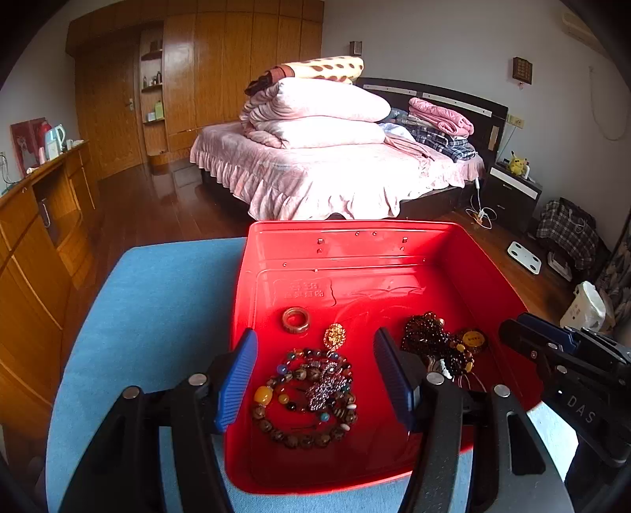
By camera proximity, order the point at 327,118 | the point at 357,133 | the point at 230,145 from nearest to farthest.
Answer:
1. the point at 327,118
2. the point at 357,133
3. the point at 230,145

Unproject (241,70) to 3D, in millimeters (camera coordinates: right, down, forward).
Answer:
(-959, -2563, 2228)

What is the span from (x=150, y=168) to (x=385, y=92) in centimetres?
308.3

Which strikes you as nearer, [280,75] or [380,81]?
[280,75]

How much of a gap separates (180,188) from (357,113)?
174.3 centimetres

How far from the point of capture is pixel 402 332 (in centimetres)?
22.4

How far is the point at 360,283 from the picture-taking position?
0.273 meters

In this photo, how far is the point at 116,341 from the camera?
0.608 ft

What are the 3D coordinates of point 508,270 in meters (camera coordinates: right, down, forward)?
(1.193, 0.009, 1.151)

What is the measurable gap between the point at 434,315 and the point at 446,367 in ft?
0.202

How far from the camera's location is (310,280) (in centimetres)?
27.4

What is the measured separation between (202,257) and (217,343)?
0.134 metres

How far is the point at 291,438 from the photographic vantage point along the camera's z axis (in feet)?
0.459

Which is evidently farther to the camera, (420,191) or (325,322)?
(420,191)

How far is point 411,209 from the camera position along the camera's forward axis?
3.930ft

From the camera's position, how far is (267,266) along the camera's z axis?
27.2 cm

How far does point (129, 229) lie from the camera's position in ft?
4.478

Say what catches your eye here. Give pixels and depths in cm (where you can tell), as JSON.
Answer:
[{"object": "thick brownish ring", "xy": [296, 320]}, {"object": "small gold filigree pendant", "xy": [334, 336], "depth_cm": 20.9}, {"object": "multicoloured bead bracelet", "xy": [303, 399]}, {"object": "round yellow tag", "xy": [473, 338], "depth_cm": 20.7}, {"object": "red plastic tray", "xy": [355, 245], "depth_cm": 27.0}]
